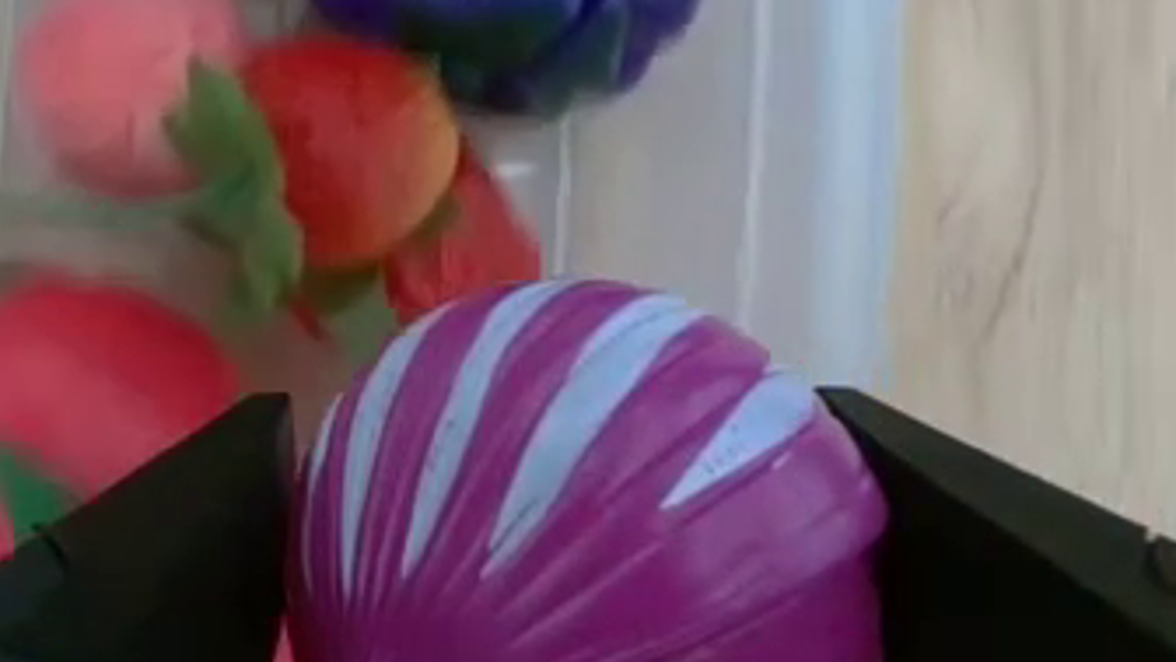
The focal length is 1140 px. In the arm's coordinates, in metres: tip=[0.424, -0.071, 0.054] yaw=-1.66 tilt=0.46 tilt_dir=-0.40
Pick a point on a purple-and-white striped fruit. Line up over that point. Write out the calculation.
Purple-and-white striped fruit: at (593, 513)
Where the gripper would land: (549, 441)
Offset right in the image ~ -0.005 m (measured parallel to the ground, though from here the point appears right of the landing spot)
Offset up in the image ~ -0.002 m
Image right, in the arm's axes = (cos(yaw), sin(yaw)) = (cos(-1.66), sin(-1.66)) = (-0.089, -0.996)
Image up, in the arm's axes = (-sin(yaw), cos(yaw)) = (0.996, -0.089)
Move = offset right * image right + offset up * image up = -0.005 * (-0.089, -0.996) + (-0.002) * (0.996, -0.089) = (-0.002, 0.005) m
Goal = tip + move = (0.424, -0.071) + (-0.002, 0.005) = (0.422, -0.066) m
Length of the move = sqrt((-0.002)**2 + 0.005**2) = 0.005 m
Lined up to begin with (within 0.02 m)? 0.005 < 0.02, so yes
